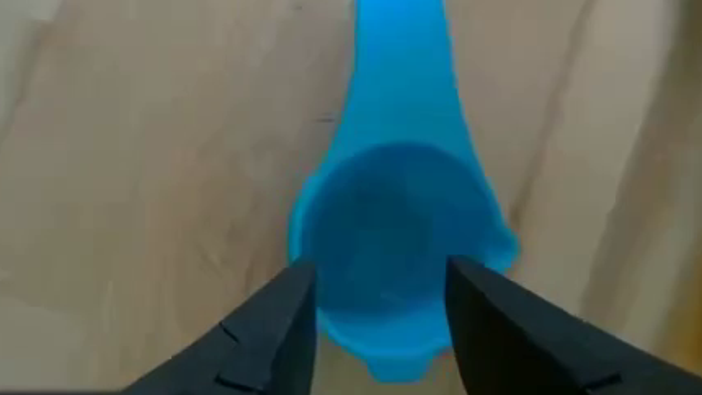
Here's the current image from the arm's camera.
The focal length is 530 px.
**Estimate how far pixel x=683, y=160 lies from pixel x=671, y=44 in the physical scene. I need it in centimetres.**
5.5 cm

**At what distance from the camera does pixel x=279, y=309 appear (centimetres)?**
7.7 cm

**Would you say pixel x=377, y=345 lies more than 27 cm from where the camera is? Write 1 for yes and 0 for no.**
0

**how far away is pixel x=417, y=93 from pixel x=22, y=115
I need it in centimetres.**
13.5 cm

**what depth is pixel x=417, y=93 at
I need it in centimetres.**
17.2 cm

